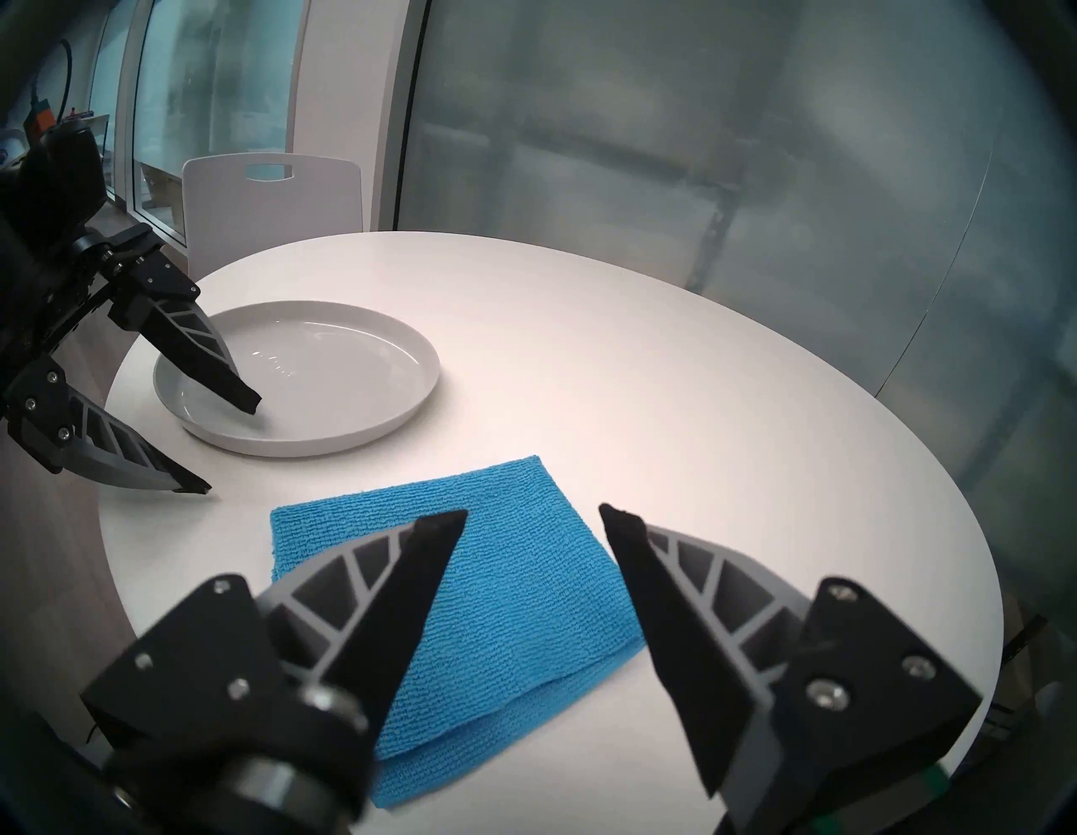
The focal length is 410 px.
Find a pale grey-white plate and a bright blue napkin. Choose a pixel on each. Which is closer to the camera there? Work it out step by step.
Pale grey-white plate: at (338, 375), depth ≈ 29.1 cm
Bright blue napkin: at (532, 621), depth ≈ 17.0 cm
Compare the depths: 17.0 < 29.1
Answer: bright blue napkin
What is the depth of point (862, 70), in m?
0.559
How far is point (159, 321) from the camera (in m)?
0.179
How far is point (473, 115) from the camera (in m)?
1.005
